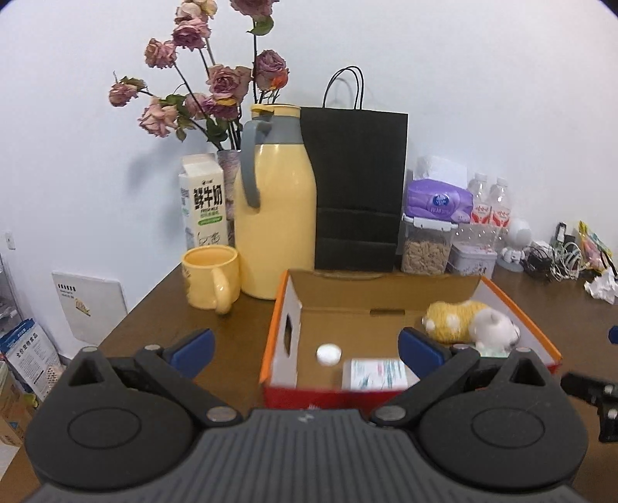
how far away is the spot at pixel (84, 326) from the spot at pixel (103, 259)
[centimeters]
approx. 39.1 cm
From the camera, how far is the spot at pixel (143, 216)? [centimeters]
approx. 72.1 cm
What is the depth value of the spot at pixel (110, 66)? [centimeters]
approx. 55.7 cm
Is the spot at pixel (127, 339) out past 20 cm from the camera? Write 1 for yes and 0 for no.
1
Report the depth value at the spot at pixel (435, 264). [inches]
approx. 21.9 in
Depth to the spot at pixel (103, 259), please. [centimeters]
approx. 78.9 cm
